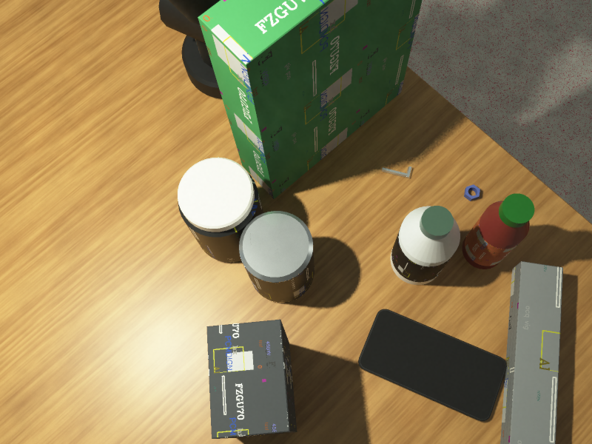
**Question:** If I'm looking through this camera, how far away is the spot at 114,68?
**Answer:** Roughly 834 millimeters.

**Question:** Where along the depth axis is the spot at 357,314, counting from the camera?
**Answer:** Roughly 721 millimeters.

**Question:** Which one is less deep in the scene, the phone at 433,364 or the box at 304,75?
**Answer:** The box.

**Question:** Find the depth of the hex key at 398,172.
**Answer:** Roughly 767 millimeters.

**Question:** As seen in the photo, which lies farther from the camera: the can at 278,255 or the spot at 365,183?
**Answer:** The spot at 365,183.

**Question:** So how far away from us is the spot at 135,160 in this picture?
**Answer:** Roughly 791 millimeters.

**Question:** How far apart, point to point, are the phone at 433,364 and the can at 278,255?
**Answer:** Roughly 213 millimeters.

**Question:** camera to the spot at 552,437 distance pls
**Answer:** Roughly 638 millimeters.

